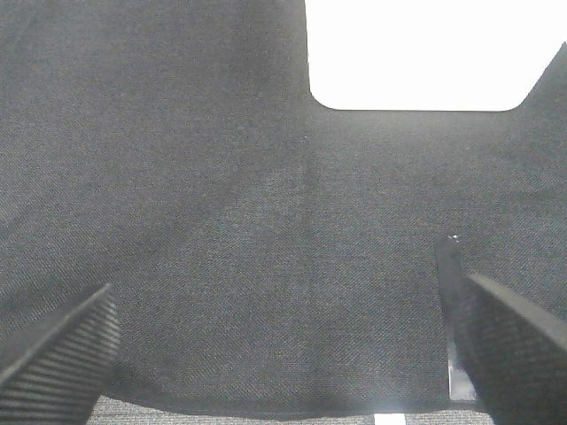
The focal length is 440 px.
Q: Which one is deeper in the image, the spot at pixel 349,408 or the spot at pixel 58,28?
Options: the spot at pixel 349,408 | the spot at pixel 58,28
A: the spot at pixel 58,28
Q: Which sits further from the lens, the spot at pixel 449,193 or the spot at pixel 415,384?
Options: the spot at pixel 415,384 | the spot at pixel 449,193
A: the spot at pixel 449,193
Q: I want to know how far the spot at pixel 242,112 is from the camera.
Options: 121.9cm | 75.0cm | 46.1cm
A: 46.1cm
